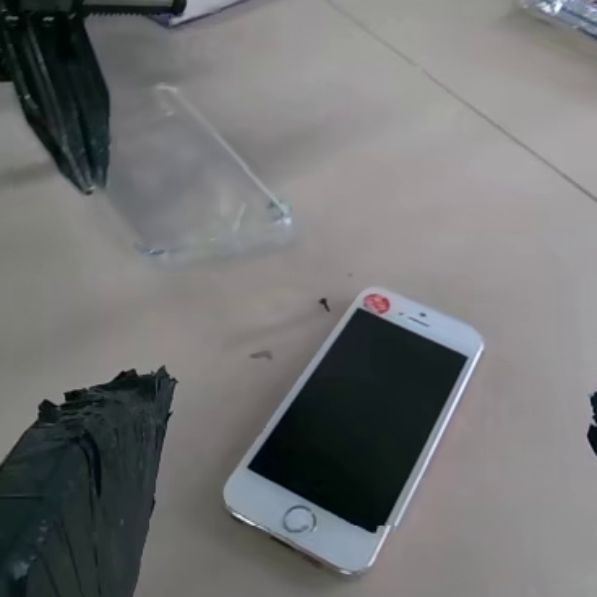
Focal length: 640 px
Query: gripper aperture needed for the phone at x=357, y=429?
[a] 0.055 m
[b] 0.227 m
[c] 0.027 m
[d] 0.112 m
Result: a
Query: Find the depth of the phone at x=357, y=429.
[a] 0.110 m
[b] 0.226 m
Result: b
